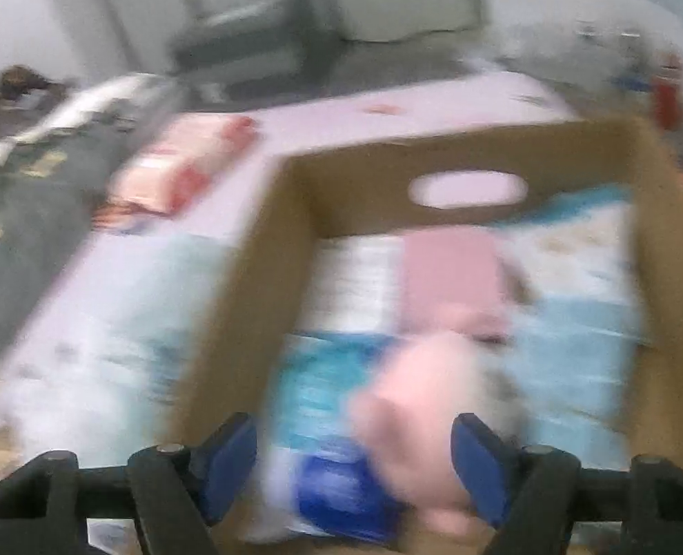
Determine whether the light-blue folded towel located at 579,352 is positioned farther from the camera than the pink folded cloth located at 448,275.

nope

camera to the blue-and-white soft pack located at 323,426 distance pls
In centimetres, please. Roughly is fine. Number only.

30

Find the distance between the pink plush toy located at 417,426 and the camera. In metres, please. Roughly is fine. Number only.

0.24

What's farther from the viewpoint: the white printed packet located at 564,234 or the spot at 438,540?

white printed packet located at 564,234

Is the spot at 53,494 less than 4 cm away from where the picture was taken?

nope

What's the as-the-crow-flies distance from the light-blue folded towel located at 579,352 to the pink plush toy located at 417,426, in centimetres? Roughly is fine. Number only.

11

